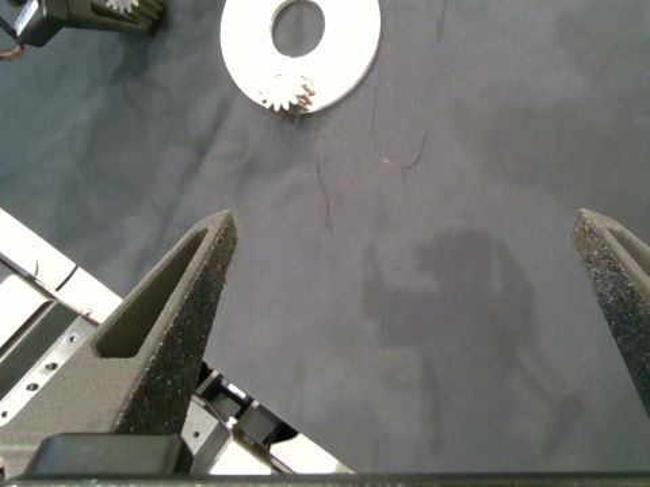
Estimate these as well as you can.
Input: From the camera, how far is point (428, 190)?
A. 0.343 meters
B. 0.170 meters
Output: A
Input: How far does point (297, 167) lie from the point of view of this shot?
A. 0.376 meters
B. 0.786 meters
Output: A
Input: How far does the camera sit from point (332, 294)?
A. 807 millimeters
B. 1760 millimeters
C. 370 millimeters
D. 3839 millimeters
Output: C
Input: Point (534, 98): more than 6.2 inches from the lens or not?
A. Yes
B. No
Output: A
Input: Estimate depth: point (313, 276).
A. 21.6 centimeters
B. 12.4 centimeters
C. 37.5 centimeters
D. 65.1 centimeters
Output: C
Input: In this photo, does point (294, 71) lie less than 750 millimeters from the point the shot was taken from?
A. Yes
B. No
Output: A
